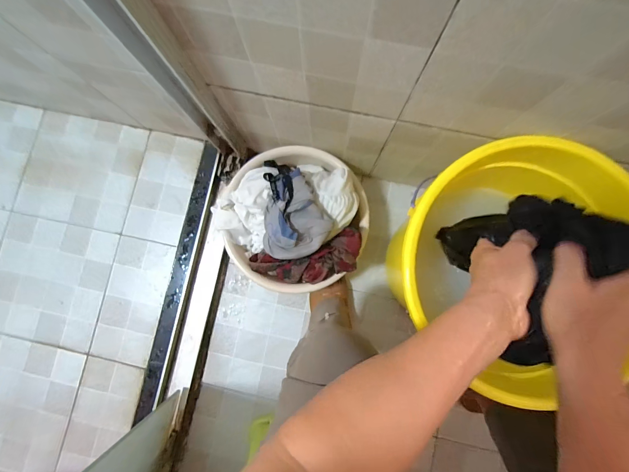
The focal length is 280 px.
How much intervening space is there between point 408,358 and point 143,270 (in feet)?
2.297

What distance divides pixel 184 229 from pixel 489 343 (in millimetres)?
686

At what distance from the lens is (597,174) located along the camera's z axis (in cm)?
40.5

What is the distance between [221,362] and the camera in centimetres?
70.4

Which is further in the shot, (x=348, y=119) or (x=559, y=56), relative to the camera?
(x=348, y=119)

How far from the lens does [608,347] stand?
0.731 feet

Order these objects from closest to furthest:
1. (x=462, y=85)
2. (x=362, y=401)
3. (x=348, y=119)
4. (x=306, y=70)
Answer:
(x=362, y=401) < (x=462, y=85) < (x=306, y=70) < (x=348, y=119)

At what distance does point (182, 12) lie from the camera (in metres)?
0.337

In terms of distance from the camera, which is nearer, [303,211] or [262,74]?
[262,74]

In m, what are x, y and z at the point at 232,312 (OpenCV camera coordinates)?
(-0.209, 0.195, 0.725)

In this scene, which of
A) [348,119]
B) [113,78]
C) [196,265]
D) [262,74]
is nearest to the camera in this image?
[262,74]

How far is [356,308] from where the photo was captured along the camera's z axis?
2.325 ft

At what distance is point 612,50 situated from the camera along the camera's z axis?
0.865 feet

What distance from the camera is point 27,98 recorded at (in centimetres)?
75.3

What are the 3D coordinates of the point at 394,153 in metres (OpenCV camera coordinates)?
(0.157, -0.162, 0.559)

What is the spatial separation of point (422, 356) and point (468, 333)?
0.045 metres

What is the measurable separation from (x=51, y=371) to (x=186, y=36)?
83.6 cm

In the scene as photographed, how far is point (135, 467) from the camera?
0.525 metres

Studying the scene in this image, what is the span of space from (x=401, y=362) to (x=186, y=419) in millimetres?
673

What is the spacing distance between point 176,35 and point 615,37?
0.474m

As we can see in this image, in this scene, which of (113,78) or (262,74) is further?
(113,78)

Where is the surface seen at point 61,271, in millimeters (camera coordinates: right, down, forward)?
(-646, 91, 724)

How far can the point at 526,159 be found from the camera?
1.407 feet
